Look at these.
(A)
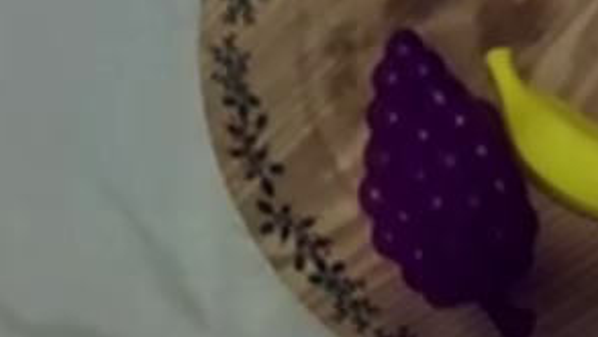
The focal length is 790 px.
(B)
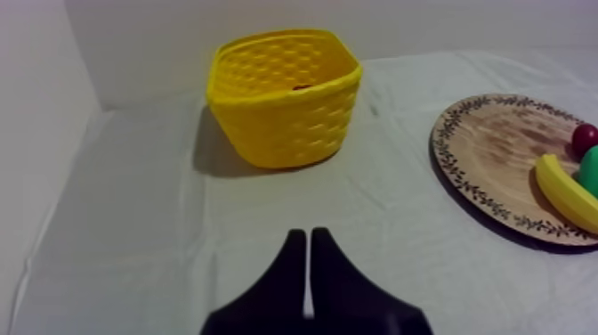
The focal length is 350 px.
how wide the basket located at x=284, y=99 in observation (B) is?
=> Around 176 mm, I'd say.
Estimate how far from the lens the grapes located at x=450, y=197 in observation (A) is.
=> I'd estimate 305 mm.
